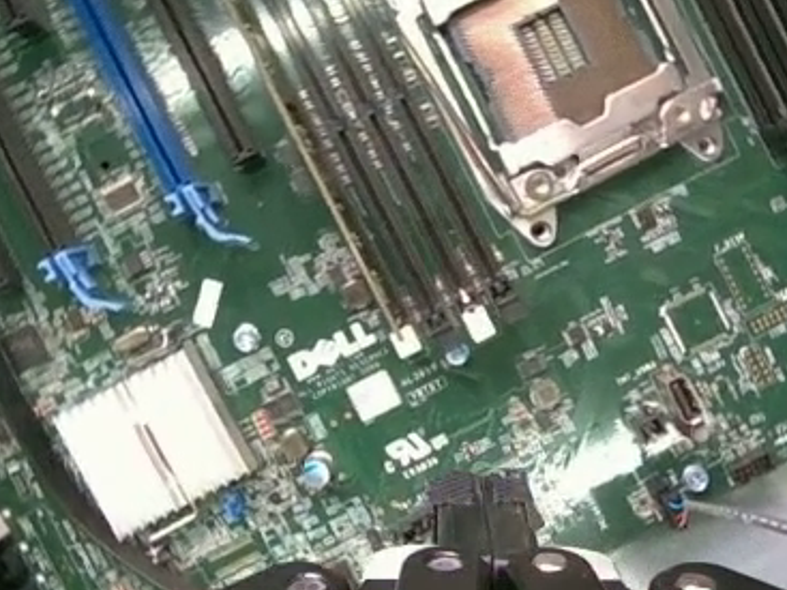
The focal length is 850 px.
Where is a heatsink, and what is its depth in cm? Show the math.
Pixel: (153, 440)
Edge pixels: (85, 481), (223, 408)
Size in pixels = sqrt((223 - 85)^2 + (481 - 408)^2) = 156 px
Actual size ≈ 4.6 cm
Depth = focal length * actual size / size in pixels = 850 * 4.6 / 156 = 25.1 cm
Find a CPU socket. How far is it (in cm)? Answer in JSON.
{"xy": [543, 26], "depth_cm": 25.2}
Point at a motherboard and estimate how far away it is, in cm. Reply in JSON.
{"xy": [297, 108], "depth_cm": 25.2}
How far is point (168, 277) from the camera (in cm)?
25.4
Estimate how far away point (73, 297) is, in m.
0.254
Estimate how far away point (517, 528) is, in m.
0.132
